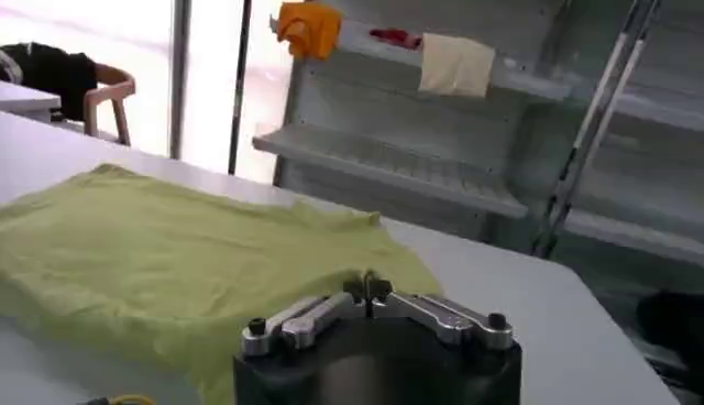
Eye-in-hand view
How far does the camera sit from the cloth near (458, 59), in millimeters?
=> Approximately 1021 mm.
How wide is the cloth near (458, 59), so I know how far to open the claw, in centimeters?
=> Approximately 19.0 cm.
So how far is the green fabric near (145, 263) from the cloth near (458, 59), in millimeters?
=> Approximately 947 mm.
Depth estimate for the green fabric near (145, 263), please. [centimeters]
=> Approximately 37.7 cm.
